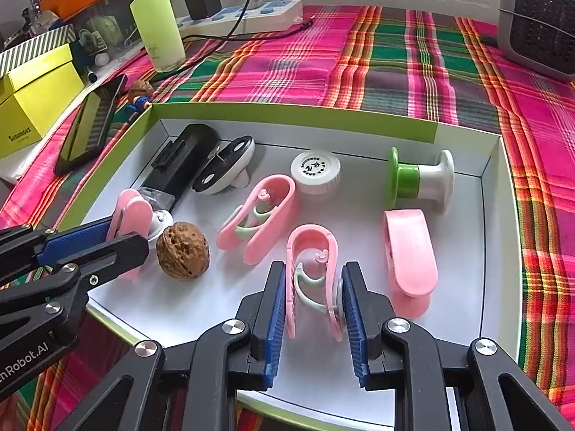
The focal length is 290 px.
Which side edge of the image is the walnut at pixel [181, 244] not nearer to than the white cap at pixel [314, 170], left or right? right
If objects in the photo were listed from top to bottom, which of the white cap at pixel [314, 170] or the walnut would come later? the walnut
If I tell you to grab whichever is farther right in the image, which do you take, the white cap at pixel [314, 170] or the walnut? the white cap
